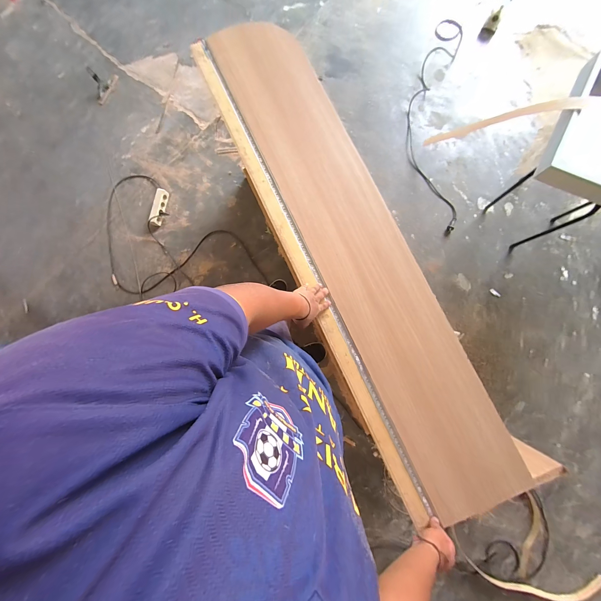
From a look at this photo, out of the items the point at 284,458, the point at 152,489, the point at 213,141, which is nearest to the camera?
the point at 152,489

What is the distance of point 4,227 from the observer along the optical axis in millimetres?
1549

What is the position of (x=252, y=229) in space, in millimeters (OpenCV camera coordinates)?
(-266, -392, 1408)

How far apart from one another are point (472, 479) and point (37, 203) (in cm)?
254.5

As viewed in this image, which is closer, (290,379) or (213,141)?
(290,379)

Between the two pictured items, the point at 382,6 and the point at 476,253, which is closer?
the point at 476,253

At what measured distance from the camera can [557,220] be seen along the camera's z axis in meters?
1.26

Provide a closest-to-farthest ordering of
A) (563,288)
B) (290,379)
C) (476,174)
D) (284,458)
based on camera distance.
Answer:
(284,458), (290,379), (563,288), (476,174)

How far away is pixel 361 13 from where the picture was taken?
5.139 feet

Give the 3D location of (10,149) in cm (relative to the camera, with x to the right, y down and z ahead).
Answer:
(-193.0, -100.5, 170.4)

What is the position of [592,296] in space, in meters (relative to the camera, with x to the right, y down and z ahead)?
(1.416, -0.018, 1.238)

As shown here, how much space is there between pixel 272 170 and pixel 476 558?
186.5 centimetres

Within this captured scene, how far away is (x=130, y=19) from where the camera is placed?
70.13 inches

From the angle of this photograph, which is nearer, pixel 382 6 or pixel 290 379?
pixel 290 379

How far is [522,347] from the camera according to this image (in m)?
1.25

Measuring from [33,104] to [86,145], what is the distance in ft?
1.45

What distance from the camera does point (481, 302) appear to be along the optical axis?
1.34 metres

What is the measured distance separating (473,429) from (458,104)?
1.67m

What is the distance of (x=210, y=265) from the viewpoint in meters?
1.44

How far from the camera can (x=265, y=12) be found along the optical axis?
1.73 m

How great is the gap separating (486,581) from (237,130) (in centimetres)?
212.4

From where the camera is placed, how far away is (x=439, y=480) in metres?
0.62

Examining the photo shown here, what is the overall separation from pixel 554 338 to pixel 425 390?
1.07 meters
